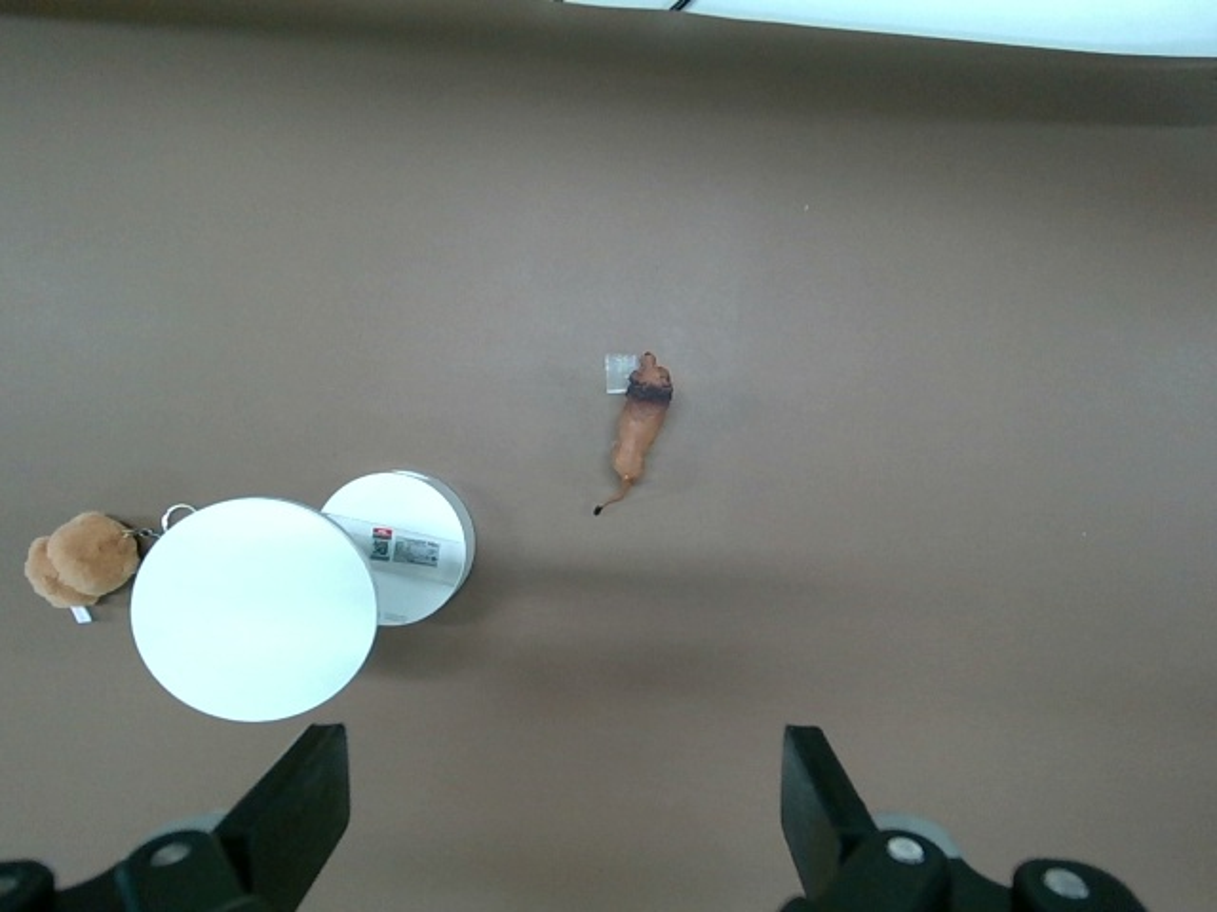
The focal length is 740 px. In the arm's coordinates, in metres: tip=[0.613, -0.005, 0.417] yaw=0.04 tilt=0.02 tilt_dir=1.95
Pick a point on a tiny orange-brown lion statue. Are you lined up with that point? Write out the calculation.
Tiny orange-brown lion statue: pixel (649, 398)
Where the gripper would land: (605, 503)
Error right in the picture ≈ 0.033 m
Error up in the picture ≈ 0.082 m
Picture right, in the arm's axes = (cos(yaw), sin(yaw)) = (cos(0.04), sin(0.04)) = (0.999, 0.040)
Picture up, in the arm's axes = (-sin(yaw), cos(yaw)) = (-0.040, 0.999)
Move = error right × picture right + error up × picture up = 0.033 × (0.999, 0.040) + 0.082 × (-0.040, 0.999) = (0.030, 0.083) m
Target = tip + move = (0.613, -0.005) + (0.030, 0.083) = (0.643, 0.078) m
Length of the move = √(0.030² + 0.083²) = 0.088 m
Lined up (within 0.02 m)? 0.088 ≥ 0.02, so no
